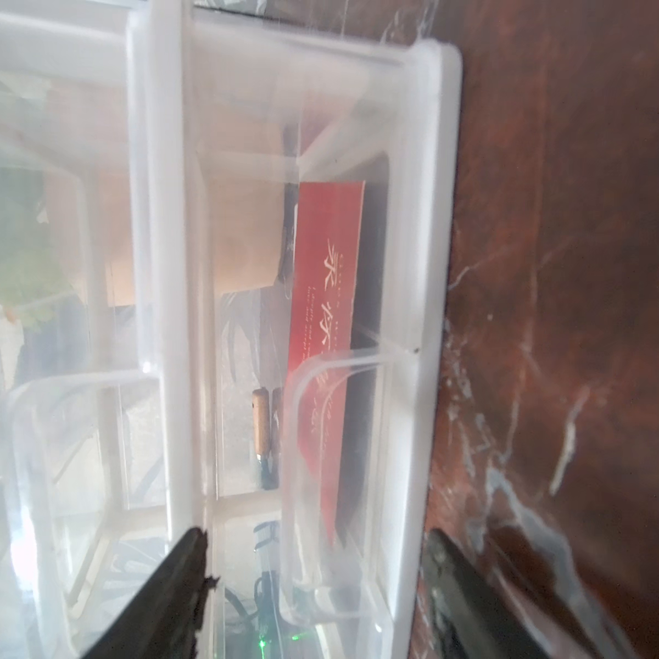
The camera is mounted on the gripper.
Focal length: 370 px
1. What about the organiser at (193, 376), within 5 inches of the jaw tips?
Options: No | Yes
Yes
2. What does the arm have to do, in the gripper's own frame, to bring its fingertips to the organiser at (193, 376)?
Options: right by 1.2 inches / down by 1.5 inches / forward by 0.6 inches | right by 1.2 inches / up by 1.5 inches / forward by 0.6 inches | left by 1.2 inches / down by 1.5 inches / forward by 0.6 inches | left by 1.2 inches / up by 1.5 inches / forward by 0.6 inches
left by 1.2 inches / up by 1.5 inches / forward by 0.6 inches
